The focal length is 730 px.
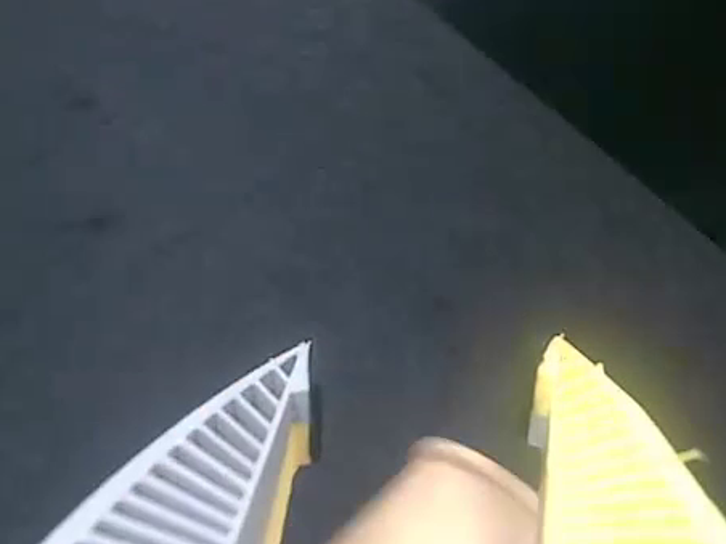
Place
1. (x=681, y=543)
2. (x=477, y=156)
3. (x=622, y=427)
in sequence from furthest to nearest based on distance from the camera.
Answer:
(x=477, y=156), (x=622, y=427), (x=681, y=543)

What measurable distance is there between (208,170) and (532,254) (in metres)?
0.117

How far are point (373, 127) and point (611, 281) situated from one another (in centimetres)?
10.5

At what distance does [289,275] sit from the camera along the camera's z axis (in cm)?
23.3

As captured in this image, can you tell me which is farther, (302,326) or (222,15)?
(222,15)

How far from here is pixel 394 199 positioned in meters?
0.259

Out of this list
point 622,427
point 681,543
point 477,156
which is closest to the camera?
point 681,543

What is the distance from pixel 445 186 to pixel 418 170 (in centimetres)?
1.2

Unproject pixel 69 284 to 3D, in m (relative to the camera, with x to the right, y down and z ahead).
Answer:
(-0.087, 0.004, 0.221)

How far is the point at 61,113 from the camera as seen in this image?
0.817 feet

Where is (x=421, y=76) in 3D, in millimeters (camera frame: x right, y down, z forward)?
(24, -81, 299)

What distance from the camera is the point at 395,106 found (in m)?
0.285

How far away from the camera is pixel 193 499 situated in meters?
0.094

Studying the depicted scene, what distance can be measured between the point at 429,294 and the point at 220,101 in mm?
104

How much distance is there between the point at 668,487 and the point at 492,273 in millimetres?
161

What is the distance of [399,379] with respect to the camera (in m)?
0.222

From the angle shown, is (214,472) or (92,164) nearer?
(214,472)

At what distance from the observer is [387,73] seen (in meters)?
0.294

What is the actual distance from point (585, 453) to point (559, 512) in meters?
0.014

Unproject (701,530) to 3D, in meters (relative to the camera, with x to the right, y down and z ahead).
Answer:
(0.040, 0.031, 0.086)

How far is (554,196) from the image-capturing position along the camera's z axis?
0.280 metres

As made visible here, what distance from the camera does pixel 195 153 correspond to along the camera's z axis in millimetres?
251

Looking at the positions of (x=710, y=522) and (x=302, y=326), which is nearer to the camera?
(x=710, y=522)
